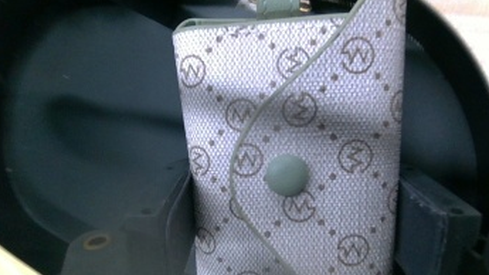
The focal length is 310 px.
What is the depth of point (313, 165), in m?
0.077
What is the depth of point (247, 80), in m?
0.075
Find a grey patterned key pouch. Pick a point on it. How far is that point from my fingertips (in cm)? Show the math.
Where the fingertips would meet: pixel (283, 179), depth: about 11.2 cm
Grey patterned key pouch: pixel (291, 80), depth: about 7.4 cm
Forward = object depth - fingertip depth = 7.4 - 11.2 = -3.8 cm
Right of the fingertips: about -0.1 cm
Down from the fingertips: about -2.6 cm
Straight-line distance = sqrt(forward^2 + right^2 + down^2) = sqrt((-3.8)^2 + (-0.1)^2 + (-2.6)^2) = 4.6 cm
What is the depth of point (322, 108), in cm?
7.4
